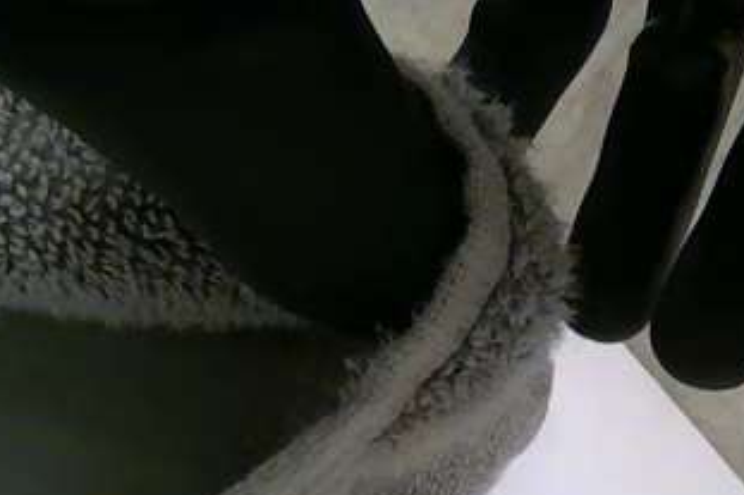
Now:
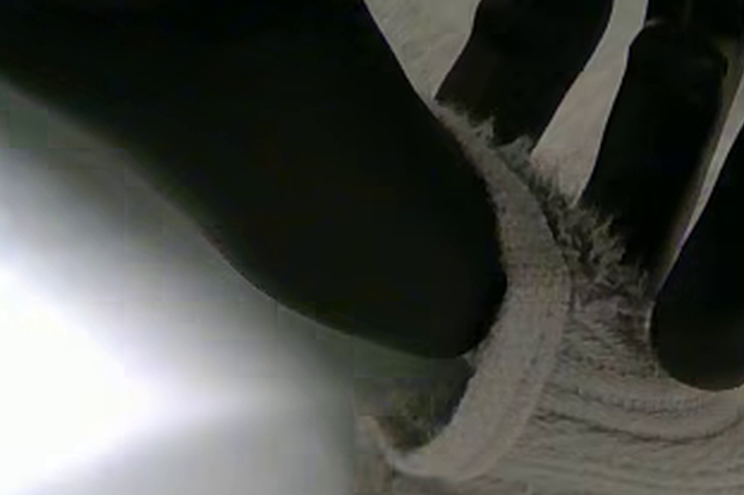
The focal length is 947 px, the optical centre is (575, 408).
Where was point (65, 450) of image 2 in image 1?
out of view
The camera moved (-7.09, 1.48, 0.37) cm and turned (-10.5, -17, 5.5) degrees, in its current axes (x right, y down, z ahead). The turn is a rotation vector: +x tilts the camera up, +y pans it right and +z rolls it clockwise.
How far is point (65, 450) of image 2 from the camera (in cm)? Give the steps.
Same point in image 1: out of view, so can't triangulate
Depth ≈ 14.8 cm
